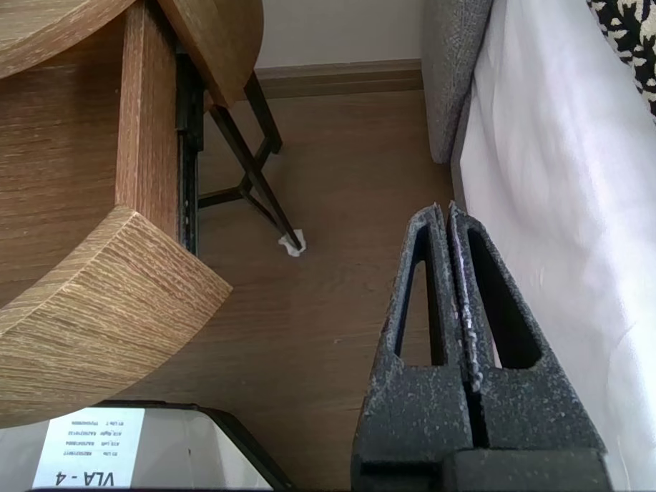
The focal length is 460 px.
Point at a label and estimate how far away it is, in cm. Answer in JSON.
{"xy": [89, 453], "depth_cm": 48.7}
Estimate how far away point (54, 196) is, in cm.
35.9
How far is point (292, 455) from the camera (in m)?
0.728
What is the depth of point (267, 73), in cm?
100.8
